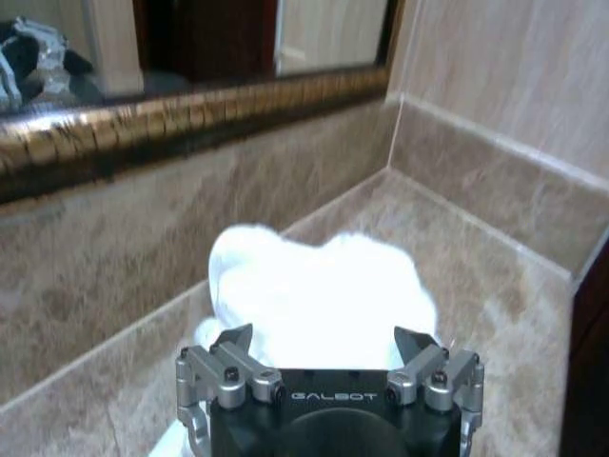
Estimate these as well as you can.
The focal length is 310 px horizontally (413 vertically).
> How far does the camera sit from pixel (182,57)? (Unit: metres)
Around 1.138 m.
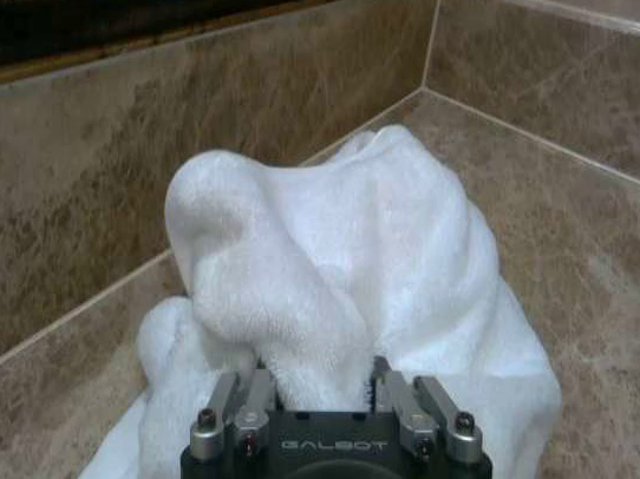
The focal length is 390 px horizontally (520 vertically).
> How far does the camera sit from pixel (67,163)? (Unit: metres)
Around 0.206 m.
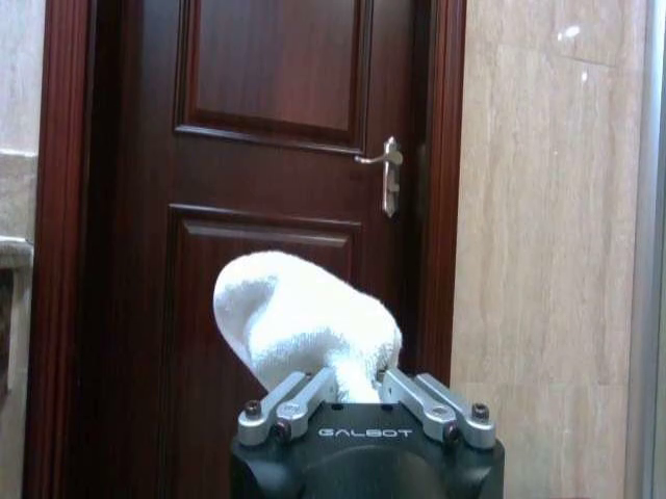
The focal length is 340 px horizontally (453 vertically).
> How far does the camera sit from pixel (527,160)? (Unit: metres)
Around 0.789 m.
